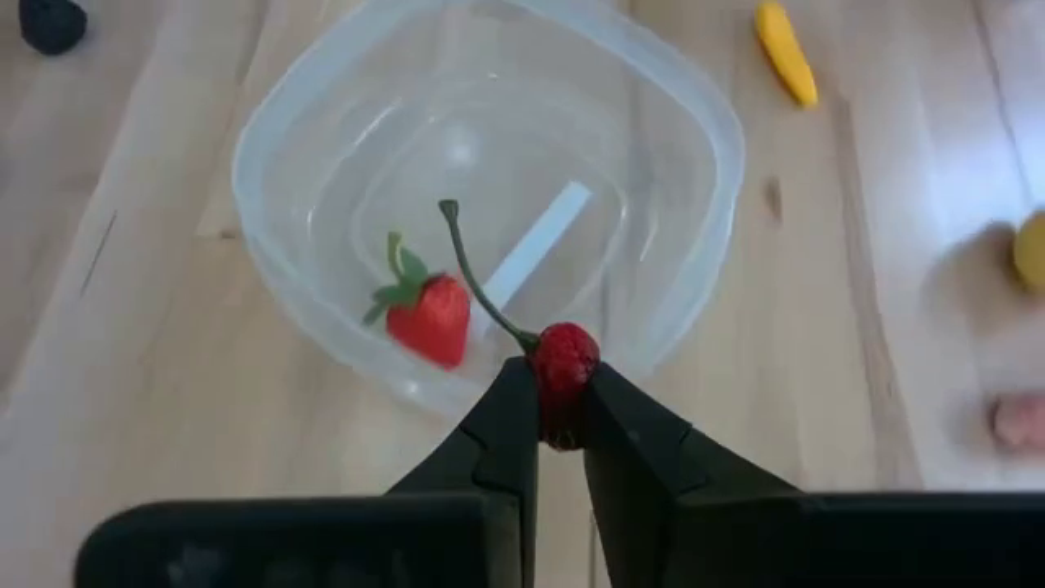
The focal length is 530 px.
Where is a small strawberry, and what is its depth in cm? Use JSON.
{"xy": [426, 302], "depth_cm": 19.0}
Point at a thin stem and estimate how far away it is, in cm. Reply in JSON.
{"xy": [448, 204], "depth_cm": 23.5}
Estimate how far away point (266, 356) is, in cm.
21.1
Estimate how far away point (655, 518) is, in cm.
6.2
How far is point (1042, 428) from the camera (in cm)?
22.4
